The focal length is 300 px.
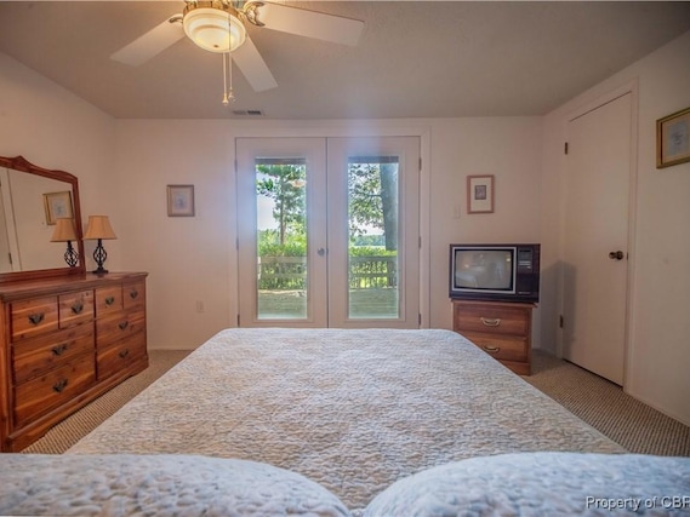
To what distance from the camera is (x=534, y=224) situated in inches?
121

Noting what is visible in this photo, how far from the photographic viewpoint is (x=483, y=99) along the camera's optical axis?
2640 mm

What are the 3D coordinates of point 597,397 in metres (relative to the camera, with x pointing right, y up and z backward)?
(1.75, -0.97, -2.19)

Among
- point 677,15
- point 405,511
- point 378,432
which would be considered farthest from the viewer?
point 677,15

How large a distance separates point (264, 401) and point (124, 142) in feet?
10.4

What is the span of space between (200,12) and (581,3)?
73.5 inches

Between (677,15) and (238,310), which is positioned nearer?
(677,15)

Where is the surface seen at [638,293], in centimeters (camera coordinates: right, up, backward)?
(203, -24, -219)

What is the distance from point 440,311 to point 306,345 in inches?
81.7

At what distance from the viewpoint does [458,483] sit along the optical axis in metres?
0.44

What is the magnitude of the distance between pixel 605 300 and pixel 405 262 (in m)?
1.57

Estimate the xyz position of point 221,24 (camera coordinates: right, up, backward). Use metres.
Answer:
(-0.51, 0.96, -1.19)

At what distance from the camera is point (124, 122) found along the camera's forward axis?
2800mm

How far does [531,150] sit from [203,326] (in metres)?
3.72

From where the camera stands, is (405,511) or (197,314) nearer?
(405,511)

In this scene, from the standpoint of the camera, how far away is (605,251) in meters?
2.45

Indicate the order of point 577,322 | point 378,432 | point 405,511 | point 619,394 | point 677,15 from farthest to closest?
point 577,322 → point 619,394 → point 677,15 → point 378,432 → point 405,511

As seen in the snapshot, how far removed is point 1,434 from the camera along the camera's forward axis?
4.59ft

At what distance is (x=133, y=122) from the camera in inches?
111

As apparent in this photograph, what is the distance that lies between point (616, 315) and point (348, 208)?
7.53 feet

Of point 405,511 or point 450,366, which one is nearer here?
point 405,511

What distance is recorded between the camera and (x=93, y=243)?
2.57 m

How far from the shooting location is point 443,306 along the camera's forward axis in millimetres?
3077
